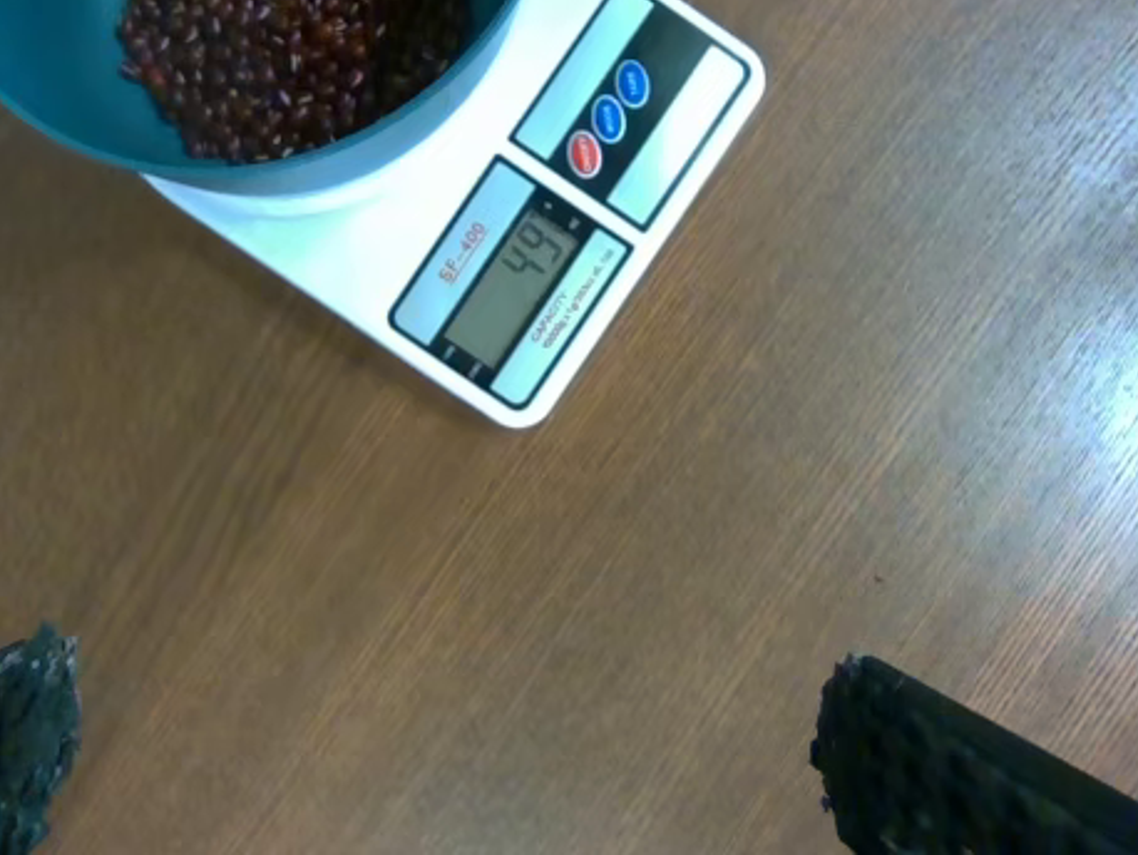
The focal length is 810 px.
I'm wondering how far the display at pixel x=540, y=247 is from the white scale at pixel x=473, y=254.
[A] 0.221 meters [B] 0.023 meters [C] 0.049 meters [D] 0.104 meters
[B]
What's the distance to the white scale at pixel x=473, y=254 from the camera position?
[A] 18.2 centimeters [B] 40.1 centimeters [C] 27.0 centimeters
[C]
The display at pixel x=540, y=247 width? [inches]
0.8 inches
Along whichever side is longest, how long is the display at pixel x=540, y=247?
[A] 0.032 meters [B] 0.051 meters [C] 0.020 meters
[B]
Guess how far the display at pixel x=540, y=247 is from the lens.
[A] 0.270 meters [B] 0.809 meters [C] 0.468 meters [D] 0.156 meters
[A]
